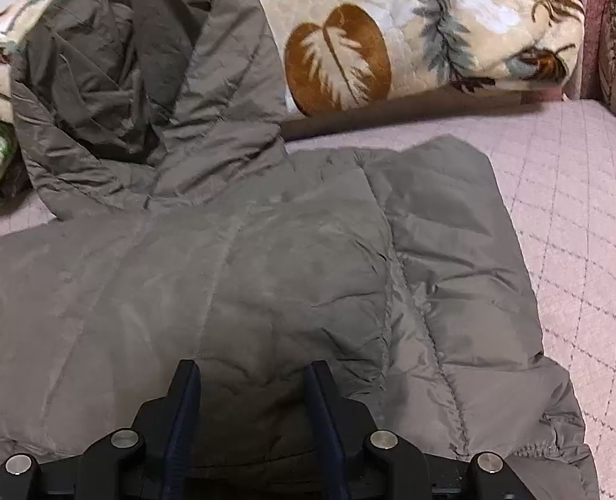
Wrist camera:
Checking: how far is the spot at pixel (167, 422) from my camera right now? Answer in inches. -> Approximately 3.0 inches.
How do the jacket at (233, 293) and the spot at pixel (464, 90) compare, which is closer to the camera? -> The nearer one is the jacket at (233, 293).
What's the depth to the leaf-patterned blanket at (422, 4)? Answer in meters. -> Around 0.288 meters.
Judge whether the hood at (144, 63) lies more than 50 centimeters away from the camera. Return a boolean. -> false
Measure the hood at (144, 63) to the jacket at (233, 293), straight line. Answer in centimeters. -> About 26.5 centimeters.
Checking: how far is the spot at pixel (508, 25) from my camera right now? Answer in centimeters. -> 30.2 centimeters from the camera.
